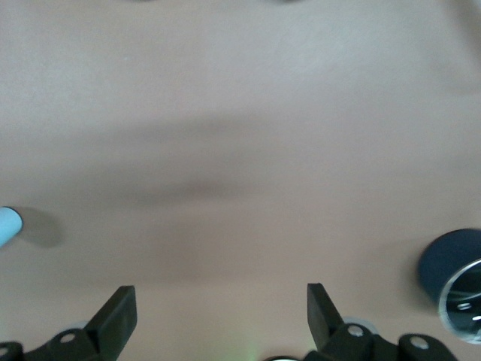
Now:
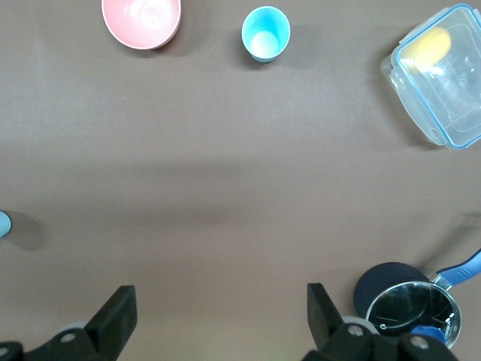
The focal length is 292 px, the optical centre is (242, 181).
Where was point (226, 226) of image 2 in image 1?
[265, 203]
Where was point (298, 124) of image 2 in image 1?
[350, 70]
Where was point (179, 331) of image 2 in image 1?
[220, 318]
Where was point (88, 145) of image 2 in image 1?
[92, 122]
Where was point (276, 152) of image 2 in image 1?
[322, 109]
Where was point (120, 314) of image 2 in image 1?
on the gripper
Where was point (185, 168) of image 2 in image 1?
[211, 139]
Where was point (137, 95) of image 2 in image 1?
[143, 53]
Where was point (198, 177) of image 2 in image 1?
[227, 148]
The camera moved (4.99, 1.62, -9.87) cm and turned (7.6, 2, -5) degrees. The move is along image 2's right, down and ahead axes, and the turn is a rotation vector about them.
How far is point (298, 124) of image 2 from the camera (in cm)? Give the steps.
In image 1: (350, 70)
Lens distortion: small
With the camera's turn undone = (350, 70) rotated by (-7.6, -2, 5) degrees = (342, 122)
Disparity in x = 342 - 298 = 44 px
Pixels from centre = 342 - 242 = 100 px
Depth = (focal length × move right - pixels from centre × move ahead) / disparity = (292 × 4.99 - 100 × (-9.87)) / 44 = (1457.08 - (-987)) / 44 = 2444.08 / 44 = 55.5 cm
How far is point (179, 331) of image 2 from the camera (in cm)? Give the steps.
In image 1: (220, 318)
Lens distortion: small
With the camera's turn undone = (220, 318) rotated by (-7.6, -2, 5) degrees = (193, 366)
Disparity in y = 366 - 331 = 35 px
Pixels from centre = 366 - 181 = 185 px
Depth = (focal length × move down - pixels from centre × move ahead) / disparity = (292 × 1.62 - 185 × (-9.87)) / 35 = (473.04 - (-1825.95)) / 35 = 2298.99 / 35 = 65.7 cm
